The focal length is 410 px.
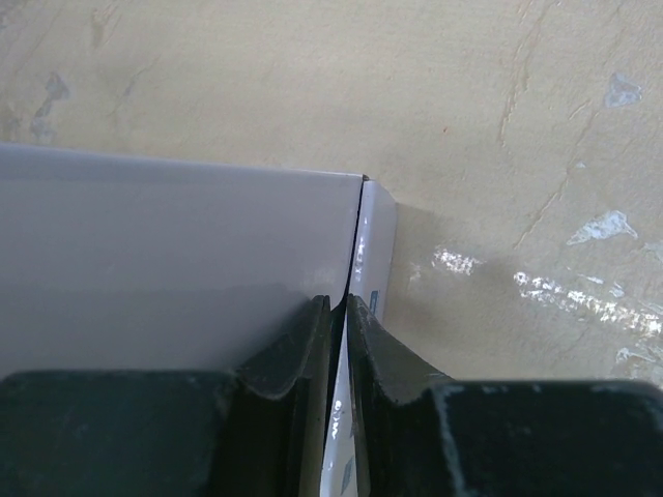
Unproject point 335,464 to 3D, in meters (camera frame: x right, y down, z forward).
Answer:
(-0.002, 0.096, 0.187)

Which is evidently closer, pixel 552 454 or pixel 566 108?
pixel 552 454

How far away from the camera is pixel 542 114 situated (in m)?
0.219

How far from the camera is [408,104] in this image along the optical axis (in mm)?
244

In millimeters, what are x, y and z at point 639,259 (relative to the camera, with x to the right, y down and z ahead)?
(149, 2, 200)

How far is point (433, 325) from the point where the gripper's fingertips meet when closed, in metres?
0.100

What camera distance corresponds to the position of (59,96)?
344 mm

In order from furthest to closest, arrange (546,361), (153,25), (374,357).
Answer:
(153,25) → (546,361) → (374,357)

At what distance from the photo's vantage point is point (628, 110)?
0.676 ft

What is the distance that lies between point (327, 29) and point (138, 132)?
0.164 meters

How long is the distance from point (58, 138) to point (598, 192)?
401mm

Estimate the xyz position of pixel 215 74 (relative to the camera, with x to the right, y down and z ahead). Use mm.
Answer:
(-89, -131, 292)

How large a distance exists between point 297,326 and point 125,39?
33.0 centimetres

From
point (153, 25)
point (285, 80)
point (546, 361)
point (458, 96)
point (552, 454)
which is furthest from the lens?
point (153, 25)

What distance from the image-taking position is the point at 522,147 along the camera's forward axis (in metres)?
0.222

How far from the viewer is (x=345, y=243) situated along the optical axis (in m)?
0.177

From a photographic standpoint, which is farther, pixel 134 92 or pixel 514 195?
pixel 134 92

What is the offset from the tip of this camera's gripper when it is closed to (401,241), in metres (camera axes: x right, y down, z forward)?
(0.038, -0.026, 0.090)

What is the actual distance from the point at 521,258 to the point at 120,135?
0.304m

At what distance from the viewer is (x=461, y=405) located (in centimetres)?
3.2

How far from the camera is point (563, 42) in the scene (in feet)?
0.716

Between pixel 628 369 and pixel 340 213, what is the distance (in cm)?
16.3

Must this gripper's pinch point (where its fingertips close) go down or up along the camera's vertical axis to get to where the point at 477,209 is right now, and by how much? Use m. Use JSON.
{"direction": "up", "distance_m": 0.043}

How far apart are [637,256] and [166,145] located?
0.307m

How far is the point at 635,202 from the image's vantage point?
202mm

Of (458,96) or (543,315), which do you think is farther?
(458,96)

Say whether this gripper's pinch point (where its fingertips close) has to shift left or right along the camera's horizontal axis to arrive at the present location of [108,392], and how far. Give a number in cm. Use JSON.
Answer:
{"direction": "left", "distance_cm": 1.7}
